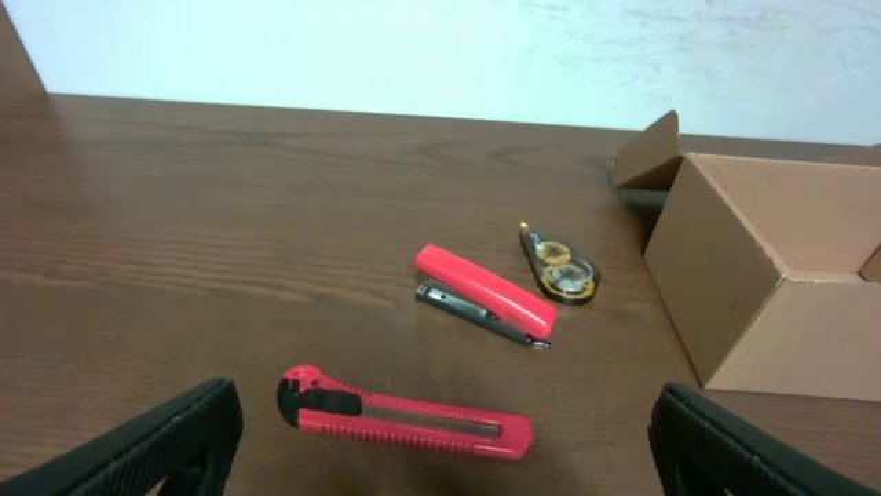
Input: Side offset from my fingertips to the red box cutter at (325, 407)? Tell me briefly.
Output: 6.5 cm to the left.
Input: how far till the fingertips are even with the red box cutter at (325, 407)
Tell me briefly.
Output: Around 11.2 cm to go.
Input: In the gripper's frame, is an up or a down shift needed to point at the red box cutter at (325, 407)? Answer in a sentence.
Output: The gripper should go down.
